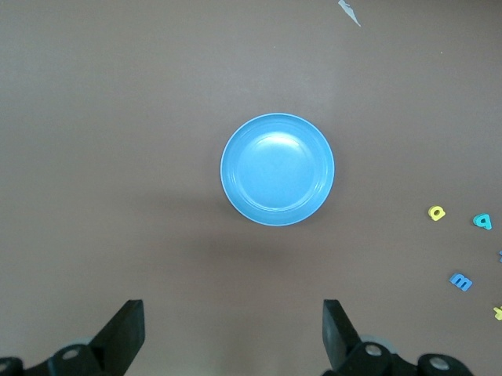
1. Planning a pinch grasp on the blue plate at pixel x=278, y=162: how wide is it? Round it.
20 cm
